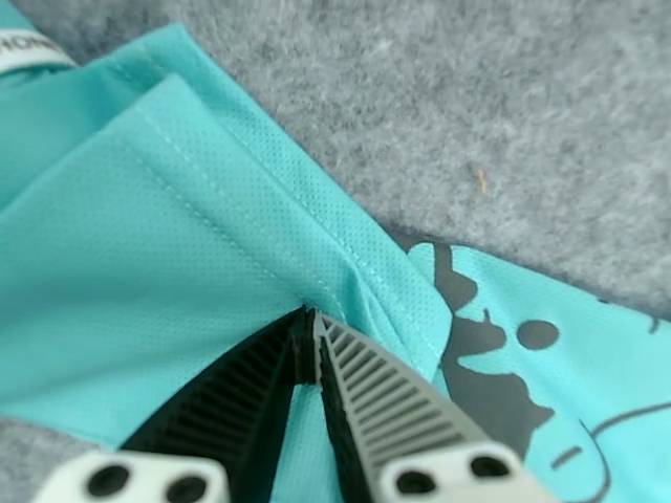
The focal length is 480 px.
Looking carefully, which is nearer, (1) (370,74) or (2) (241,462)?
(2) (241,462)

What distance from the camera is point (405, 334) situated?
128 mm

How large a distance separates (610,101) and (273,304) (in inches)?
3.81

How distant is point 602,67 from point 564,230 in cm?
4.0

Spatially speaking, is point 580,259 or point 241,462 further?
point 580,259

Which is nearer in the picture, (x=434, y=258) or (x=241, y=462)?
(x=241, y=462)

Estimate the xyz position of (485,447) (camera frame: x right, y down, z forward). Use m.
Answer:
(0.026, 0.032, 0.077)

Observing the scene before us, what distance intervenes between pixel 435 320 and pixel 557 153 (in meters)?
0.052

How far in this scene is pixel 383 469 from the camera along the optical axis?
0.244ft

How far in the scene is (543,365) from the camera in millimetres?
135

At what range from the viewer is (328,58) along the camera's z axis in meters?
0.115

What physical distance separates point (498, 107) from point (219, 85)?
6.7cm

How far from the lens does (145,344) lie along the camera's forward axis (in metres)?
0.126

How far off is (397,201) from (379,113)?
0.91 inches

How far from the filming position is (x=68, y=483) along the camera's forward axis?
6.8cm

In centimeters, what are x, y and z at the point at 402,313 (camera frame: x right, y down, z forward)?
(2.0, 1.8, 12.7)

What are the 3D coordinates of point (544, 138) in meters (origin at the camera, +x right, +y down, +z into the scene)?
(0.054, -0.027, 0.119)

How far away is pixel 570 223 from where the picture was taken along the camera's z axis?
0.126m

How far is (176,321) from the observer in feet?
0.408

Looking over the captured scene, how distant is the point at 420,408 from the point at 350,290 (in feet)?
0.135

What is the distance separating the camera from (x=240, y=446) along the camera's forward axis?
8.3 cm
